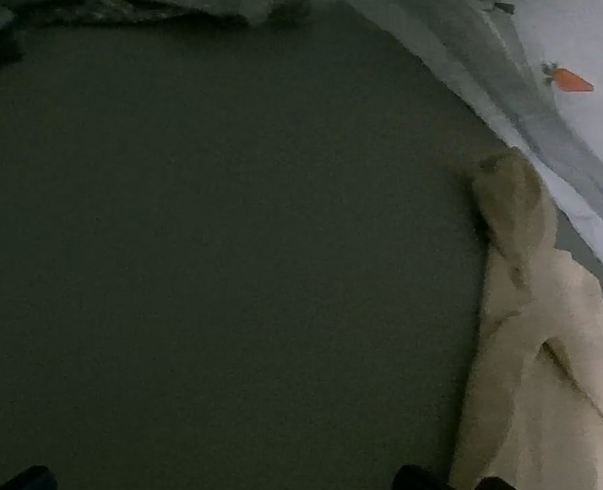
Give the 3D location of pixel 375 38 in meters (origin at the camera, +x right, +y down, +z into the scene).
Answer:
(0.094, -0.249, 0.576)

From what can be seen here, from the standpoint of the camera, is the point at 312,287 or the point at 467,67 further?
the point at 467,67

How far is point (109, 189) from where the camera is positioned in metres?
0.263

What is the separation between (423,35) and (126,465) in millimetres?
573

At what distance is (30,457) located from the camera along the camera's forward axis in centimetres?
17.3

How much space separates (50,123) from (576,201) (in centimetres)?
61.0

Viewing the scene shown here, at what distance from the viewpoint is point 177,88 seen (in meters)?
0.335

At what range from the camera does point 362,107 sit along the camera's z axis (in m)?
0.465

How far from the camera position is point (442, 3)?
1.795 feet

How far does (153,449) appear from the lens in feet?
0.676

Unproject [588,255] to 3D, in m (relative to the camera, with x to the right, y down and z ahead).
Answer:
(0.401, -0.001, 0.632)

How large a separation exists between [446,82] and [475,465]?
46.6 centimetres

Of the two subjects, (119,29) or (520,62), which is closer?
(119,29)

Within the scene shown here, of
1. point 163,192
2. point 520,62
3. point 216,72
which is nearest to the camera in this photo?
point 163,192

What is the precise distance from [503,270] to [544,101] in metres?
0.259

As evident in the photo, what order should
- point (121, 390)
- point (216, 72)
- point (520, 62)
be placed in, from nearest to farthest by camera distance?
point (121, 390) → point (216, 72) → point (520, 62)

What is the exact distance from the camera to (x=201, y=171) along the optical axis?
30.7 centimetres

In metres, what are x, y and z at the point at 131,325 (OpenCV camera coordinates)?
(-0.080, 0.037, 0.230)

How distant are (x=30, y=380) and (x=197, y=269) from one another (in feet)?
0.352

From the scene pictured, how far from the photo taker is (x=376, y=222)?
382 millimetres

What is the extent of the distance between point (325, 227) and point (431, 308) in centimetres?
10.2

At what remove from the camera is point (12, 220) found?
0.220 metres

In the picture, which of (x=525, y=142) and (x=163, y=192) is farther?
(x=525, y=142)
